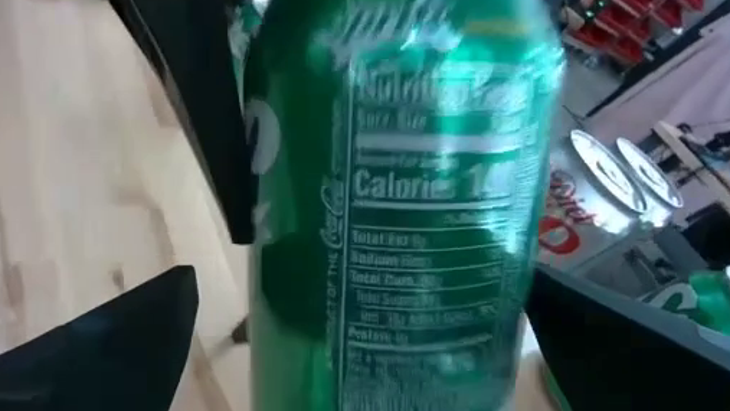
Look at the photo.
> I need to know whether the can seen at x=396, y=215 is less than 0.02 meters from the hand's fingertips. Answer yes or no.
No
